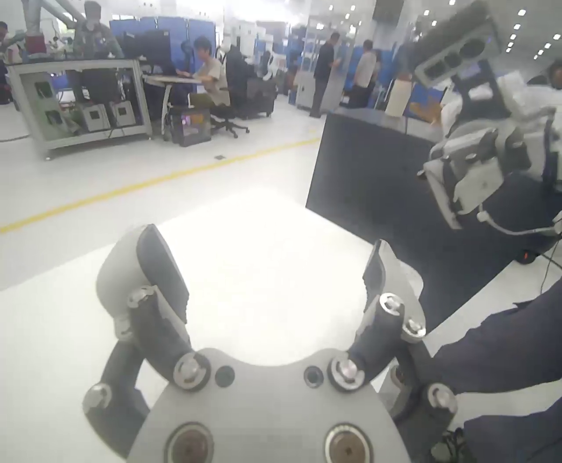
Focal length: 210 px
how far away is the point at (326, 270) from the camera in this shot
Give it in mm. About 502 mm.
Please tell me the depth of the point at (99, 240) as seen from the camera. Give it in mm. About 1380 mm.
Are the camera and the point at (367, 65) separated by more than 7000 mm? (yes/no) No.
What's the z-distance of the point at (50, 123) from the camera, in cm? About 210.1 cm.
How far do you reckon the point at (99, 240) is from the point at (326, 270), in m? About 1.575 m.
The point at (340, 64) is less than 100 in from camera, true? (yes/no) No.
